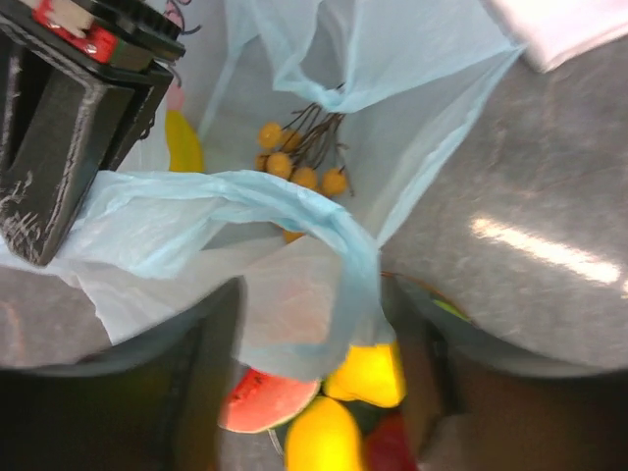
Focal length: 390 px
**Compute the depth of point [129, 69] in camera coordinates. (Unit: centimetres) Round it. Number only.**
12

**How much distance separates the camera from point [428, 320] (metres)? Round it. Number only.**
0.10

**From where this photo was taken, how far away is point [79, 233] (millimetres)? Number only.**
148

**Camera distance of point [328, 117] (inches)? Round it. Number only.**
15

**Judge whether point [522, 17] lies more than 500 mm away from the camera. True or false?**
False

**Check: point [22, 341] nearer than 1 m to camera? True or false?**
True

